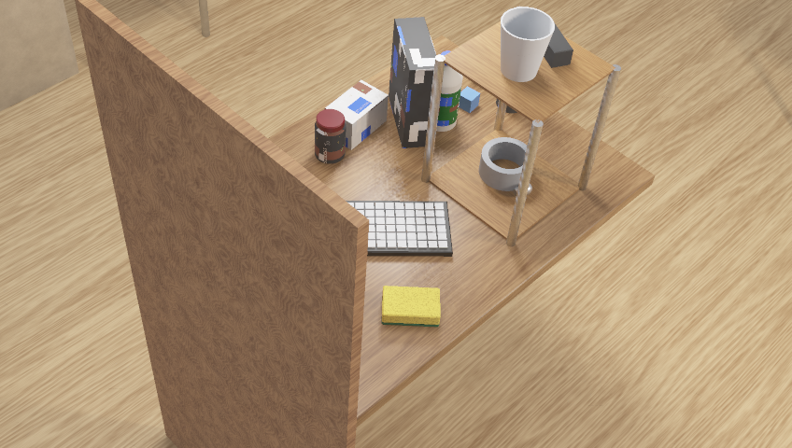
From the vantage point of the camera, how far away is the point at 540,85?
1751 millimetres

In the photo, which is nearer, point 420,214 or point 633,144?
point 420,214

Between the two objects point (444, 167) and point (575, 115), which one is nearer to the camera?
point (444, 167)

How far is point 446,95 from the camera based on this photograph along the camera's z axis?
203.3 centimetres

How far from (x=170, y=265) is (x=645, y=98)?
209.9 centimetres

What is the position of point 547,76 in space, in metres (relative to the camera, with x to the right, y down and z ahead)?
(0.264, -0.257, 1.769)

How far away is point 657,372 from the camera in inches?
106.07

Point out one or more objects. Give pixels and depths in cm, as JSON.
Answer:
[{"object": "sponge", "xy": [411, 306], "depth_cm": 176.3}]

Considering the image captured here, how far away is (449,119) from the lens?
2087mm

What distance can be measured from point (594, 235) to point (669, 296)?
11.22 inches

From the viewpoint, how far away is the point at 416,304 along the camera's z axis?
1.767m

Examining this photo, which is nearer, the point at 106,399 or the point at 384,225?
the point at 384,225

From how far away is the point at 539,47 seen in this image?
1688 mm

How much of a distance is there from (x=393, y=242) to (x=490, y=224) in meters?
0.197

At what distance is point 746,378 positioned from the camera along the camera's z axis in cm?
270.0

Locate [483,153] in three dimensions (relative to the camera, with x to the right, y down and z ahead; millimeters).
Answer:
(171, -138, 1994)

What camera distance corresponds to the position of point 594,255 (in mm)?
2955

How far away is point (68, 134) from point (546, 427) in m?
1.705
